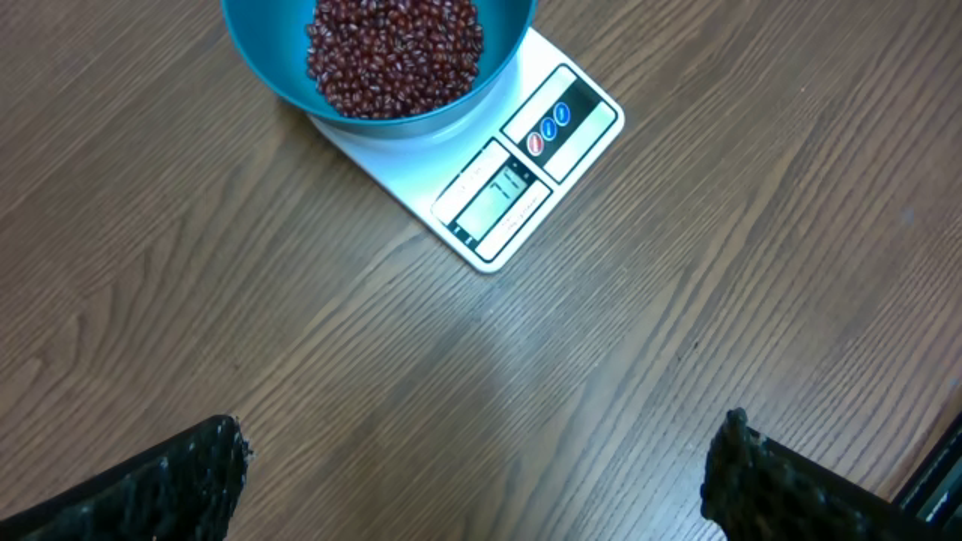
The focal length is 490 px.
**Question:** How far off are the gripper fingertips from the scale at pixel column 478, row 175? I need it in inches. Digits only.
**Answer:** 9.9

